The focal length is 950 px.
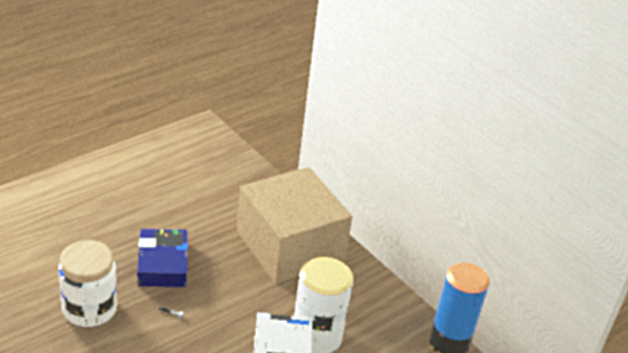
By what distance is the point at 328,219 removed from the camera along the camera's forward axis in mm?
1347

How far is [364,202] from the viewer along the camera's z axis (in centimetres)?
182.2

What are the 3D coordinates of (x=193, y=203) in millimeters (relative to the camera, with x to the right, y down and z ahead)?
(-187, 43, 1476)

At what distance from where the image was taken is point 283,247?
1.321 m

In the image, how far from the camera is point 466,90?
1.508m

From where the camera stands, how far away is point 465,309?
4.025 ft

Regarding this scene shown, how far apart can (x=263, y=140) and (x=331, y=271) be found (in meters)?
1.506

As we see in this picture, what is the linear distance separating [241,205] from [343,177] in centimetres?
48.2

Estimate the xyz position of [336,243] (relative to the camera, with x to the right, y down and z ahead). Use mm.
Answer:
(31, 96, 1378)

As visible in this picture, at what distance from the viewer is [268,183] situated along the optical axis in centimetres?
139.5

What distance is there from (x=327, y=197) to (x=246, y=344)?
0.249 meters

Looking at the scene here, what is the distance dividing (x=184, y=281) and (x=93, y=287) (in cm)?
15.6

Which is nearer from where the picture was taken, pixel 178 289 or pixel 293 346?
pixel 293 346

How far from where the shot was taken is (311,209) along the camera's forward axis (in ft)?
4.462

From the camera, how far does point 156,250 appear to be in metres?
1.346
